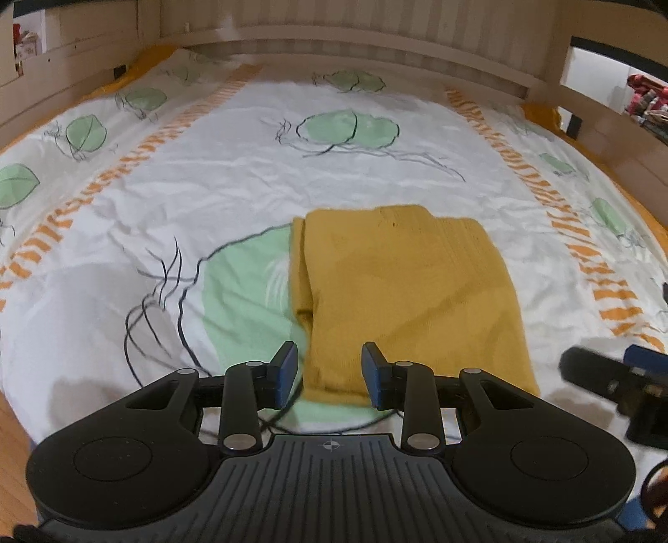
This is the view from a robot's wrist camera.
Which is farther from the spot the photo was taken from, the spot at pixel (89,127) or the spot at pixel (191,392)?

spot at pixel (89,127)

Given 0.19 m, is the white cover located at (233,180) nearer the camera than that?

no

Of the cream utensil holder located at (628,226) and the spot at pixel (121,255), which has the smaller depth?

not in frame

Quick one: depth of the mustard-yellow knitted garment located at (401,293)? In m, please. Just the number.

0.254

